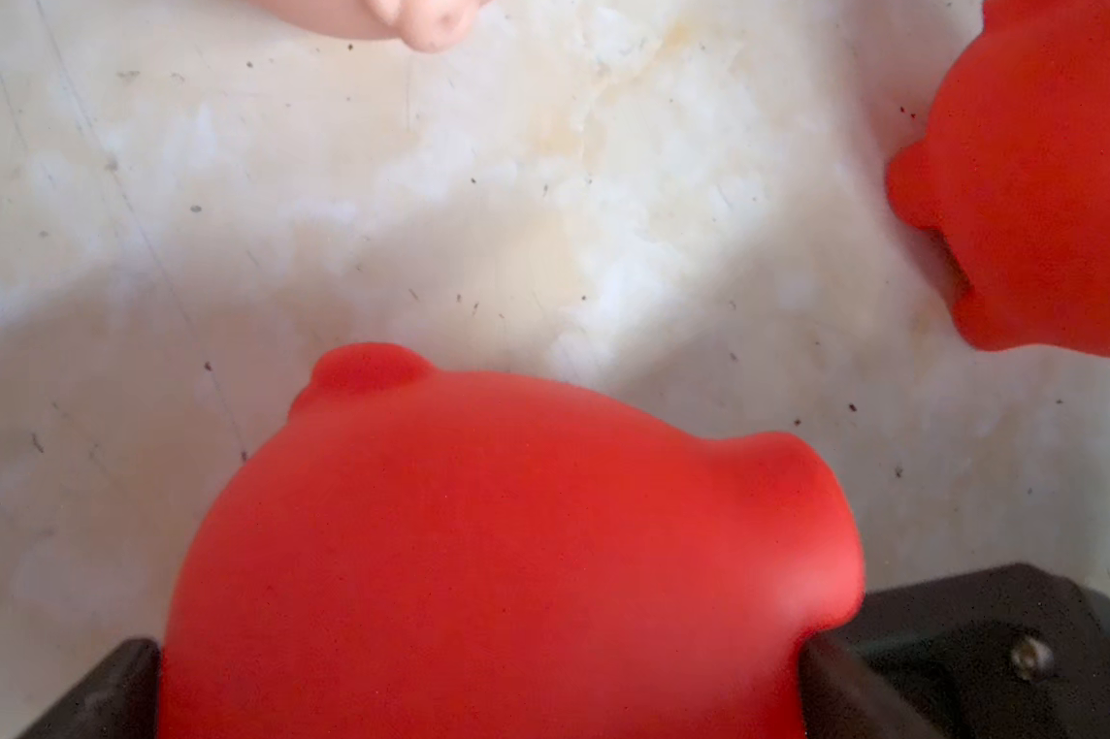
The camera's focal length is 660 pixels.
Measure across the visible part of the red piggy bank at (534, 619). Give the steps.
True size ≈ 9.2 cm
Endpoints: (170, 619), (846, 619)
Size in pixels = 846 - 170 = 676 px
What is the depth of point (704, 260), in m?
0.20
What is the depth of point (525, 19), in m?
0.19
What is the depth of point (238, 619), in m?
0.08
